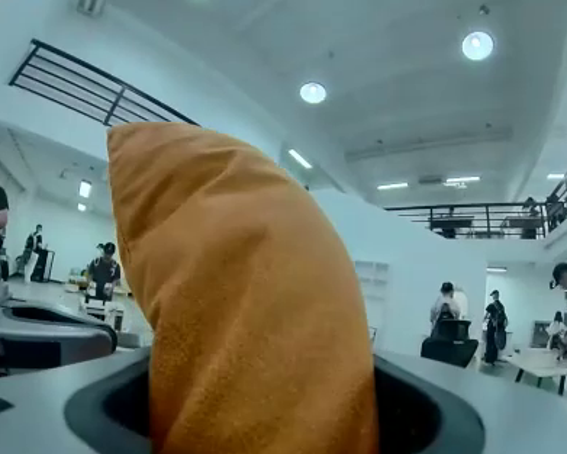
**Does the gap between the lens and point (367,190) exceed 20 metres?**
nope

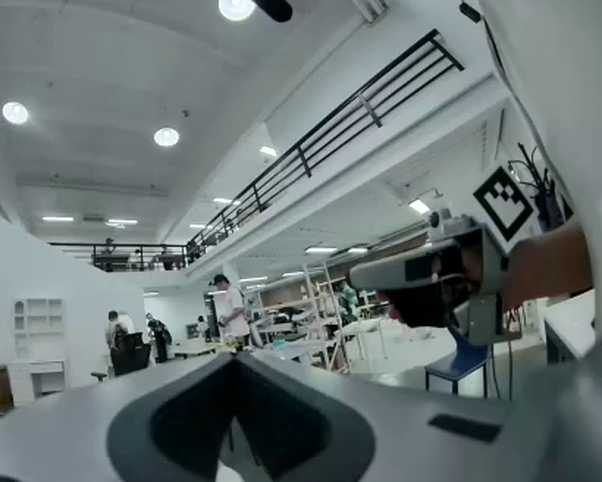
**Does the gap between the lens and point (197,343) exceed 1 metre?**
yep

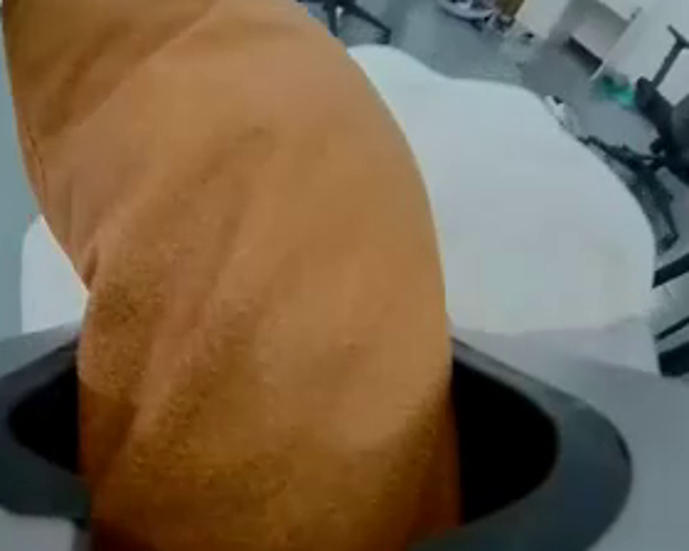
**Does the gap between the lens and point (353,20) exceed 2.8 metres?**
nope

